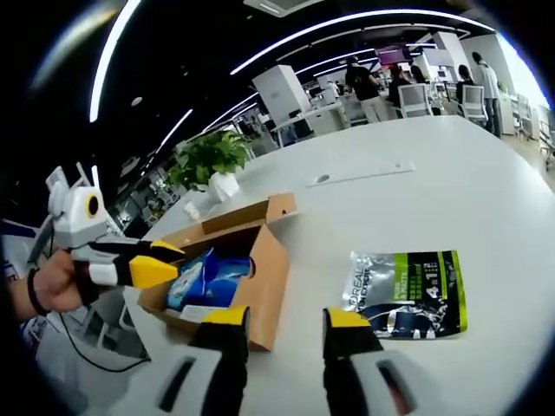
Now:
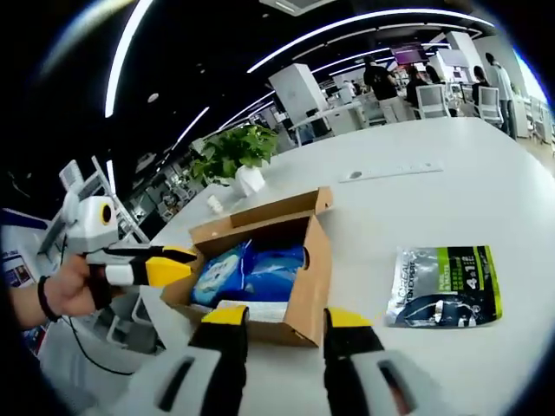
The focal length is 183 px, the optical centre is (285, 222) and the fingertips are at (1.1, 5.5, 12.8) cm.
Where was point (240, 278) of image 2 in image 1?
[201, 284]
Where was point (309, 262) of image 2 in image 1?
[255, 271]
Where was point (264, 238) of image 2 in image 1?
[225, 246]
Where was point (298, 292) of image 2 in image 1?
[240, 299]
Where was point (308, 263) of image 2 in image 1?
[254, 271]
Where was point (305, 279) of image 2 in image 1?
[249, 287]
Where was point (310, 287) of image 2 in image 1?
[255, 294]
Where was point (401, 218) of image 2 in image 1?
[361, 223]
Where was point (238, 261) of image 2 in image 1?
[201, 268]
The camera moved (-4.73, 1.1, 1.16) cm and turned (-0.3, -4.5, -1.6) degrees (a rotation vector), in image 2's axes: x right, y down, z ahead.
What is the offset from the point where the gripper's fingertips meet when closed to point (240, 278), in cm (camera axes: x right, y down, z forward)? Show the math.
Same point in image 1: (201, 284)
Lens distortion: too large to triangulate
Depth ≈ 25.2 cm
Right of the camera ≈ -6.5 cm
Down from the camera ≈ 8.1 cm
Offset = (right, down, depth) - fingertips = (-6.5, 8.1, 25.2) - (1.1, 5.5, 12.8) = (-7.6, 2.6, 12.4) cm
Is that point where the fingertips would close? no
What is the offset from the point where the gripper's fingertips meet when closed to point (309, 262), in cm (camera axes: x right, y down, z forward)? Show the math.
Same point in image 1: (255, 271)
Lens distortion: small
With the camera's turn undone = (255, 271) rotated by (0.3, 4.5, 1.6) degrees = (268, 269)
Shift in x = 268 - 309 = -41 px
Pixels from centre = 268 - 285 = -17 px
Depth = (focal length * move right - pixels from centre * move ahead) / shift = (183 * (-4.73) - (-17) * 1.16) / (-41) = (-865.59 - (-19.72)) / (-41) = -845.87 / (-41) = 20.6 cm
Right of the camera = (x - centre x) * depth / focal length = (309 - 285) * 20.6 / 183 = 2.7 cm
Down from the camera = (y - centre y) * depth / focal length = (262 - 222) * 20.6 / 183 = 4.5 cm
Offset = (right, down, depth) - fingertips = (2.7, 4.5, 20.6) - (1.1, 5.5, 12.8) = (1.6, -1.0, 7.8) cm
Is that point where the fingertips would close? no
